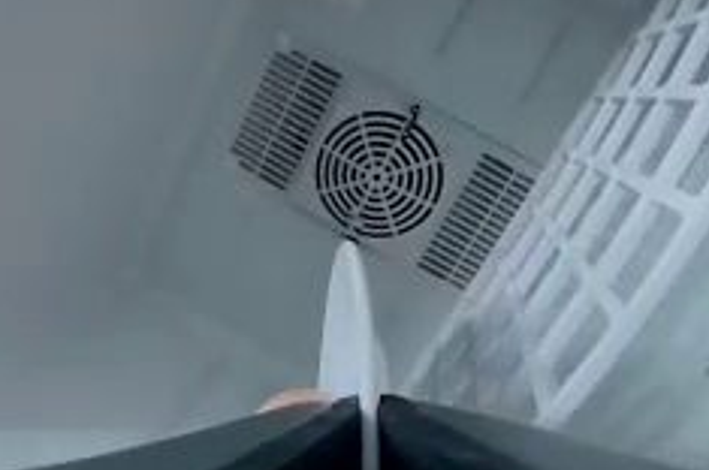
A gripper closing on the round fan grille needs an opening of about 7.8 cm.
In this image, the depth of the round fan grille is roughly 27.8 cm.
